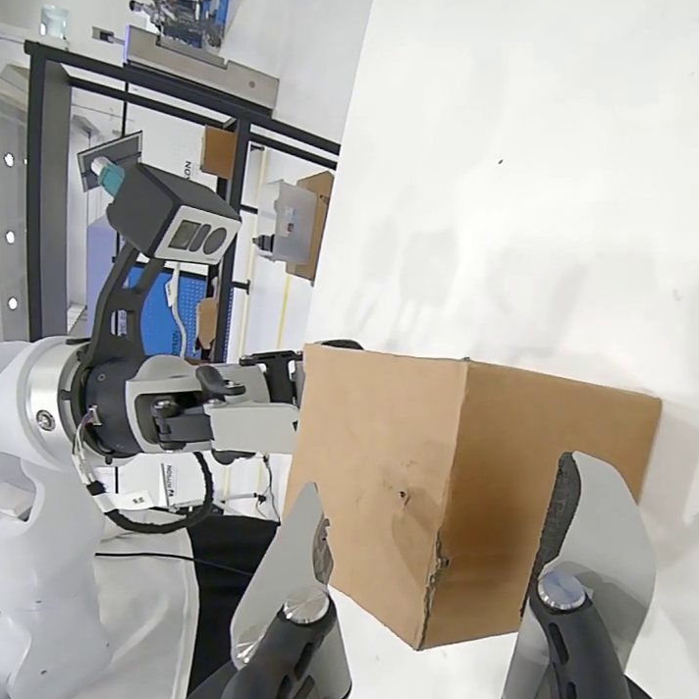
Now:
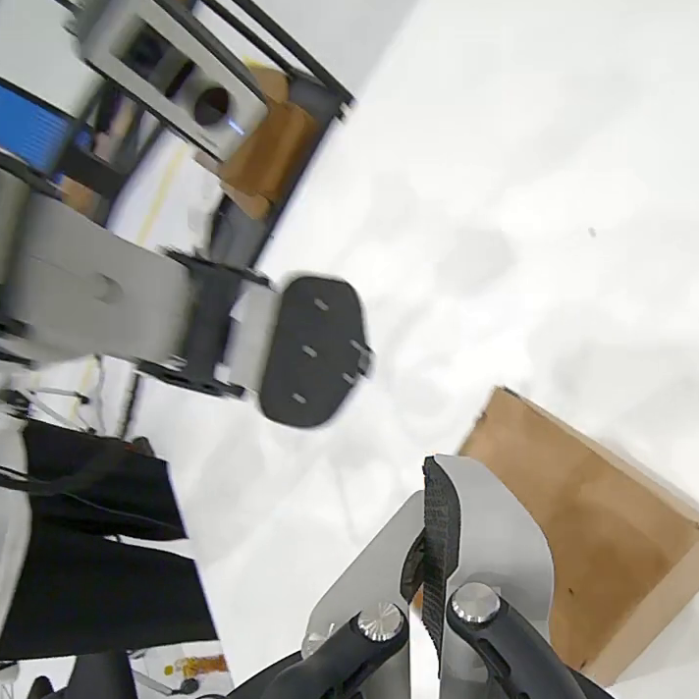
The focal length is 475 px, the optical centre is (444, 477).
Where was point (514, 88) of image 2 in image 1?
[432, 90]
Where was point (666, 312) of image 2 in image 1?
[571, 212]
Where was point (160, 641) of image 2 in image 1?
hidden
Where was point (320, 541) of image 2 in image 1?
hidden
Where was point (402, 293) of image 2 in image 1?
[390, 306]
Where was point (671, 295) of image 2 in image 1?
[572, 193]
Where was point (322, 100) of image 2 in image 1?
hidden
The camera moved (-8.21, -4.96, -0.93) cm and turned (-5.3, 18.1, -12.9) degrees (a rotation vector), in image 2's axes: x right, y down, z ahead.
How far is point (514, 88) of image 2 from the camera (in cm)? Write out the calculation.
Same point in image 1: (432, 90)
Lens distortion: too large to triangulate
Estimated depth ≈ 28.4 cm
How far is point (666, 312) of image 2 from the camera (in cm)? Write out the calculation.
Same point in image 1: (571, 212)
Lens distortion: too large to triangulate
Estimated depth ≈ 20.9 cm
